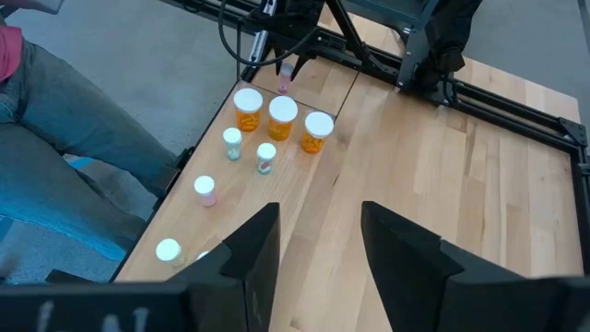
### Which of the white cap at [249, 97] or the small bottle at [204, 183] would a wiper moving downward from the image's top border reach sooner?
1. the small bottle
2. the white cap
2.

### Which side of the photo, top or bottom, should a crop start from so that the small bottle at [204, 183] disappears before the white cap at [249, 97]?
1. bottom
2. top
1.

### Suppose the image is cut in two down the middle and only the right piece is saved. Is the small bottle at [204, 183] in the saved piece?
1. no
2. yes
1.

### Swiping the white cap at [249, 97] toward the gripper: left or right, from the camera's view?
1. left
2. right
2.

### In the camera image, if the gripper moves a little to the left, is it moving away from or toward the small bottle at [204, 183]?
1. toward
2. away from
1.

